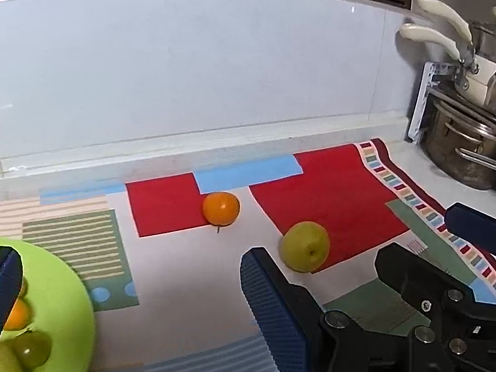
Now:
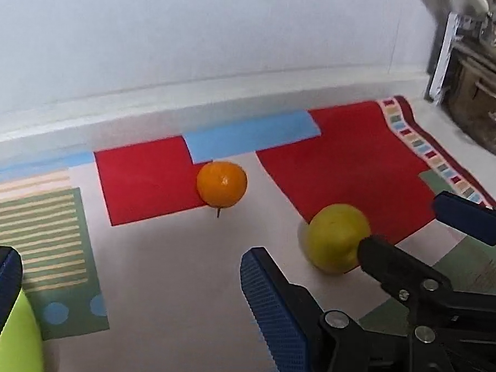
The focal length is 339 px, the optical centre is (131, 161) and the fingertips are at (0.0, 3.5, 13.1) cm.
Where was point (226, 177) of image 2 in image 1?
[224, 203]
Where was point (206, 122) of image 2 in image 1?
[212, 163]
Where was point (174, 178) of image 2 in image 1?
[186, 204]
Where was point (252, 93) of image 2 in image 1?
[249, 141]
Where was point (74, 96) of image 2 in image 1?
[110, 140]
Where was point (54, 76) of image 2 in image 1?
[97, 124]
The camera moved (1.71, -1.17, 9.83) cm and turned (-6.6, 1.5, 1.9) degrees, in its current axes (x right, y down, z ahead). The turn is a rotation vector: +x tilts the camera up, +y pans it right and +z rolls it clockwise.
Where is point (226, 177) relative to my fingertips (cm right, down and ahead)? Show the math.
In image 1: (224, 203)
Lens distortion: small
Corrected for the turn = (224, 203) rotated by (6.6, -1.5, -1.9) degrees = (215, 161)
Shift in y = 161 - 177 = -16 px
Pixels from centre = 161 - 161 = 0 px
Depth = (focal length * move down - pixels from centre * move ahead) / shift = (339 * (-1.17) - 0 * 9.83) / (-16) = (-396.63 - 0) / (-16) = -396.63 / (-16) = 24.8 cm
Right of the camera ~ 7.2 cm
Down from the camera ~ 1.2 cm
Offset = (right, down, depth) - fingertips = (7.2, 1.2, 24.8) - (0.0, 3.5, 13.1) = (7.2, -2.3, 11.7) cm
Would the fingertips close on that exact spot? no
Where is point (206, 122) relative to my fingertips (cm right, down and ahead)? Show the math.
In image 1: (212, 163)
Lens distortion: small
Corrected for the turn = (212, 163) rotated by (6.6, -1.5, -1.9) degrees = (203, 121)
Shift in x = 203 - 206 = -3 px, too small to triangulate
Estimated depth ~ 34.0 cm
Right of the camera ~ 7.8 cm
Down from the camera ~ -4.0 cm
Offset = (right, down, depth) - fingertips = (7.8, -4.0, 34.0) - (0.0, 3.5, 13.1) = (7.8, -7.5, 20.9) cm
Would the fingertips close on that exact spot? no
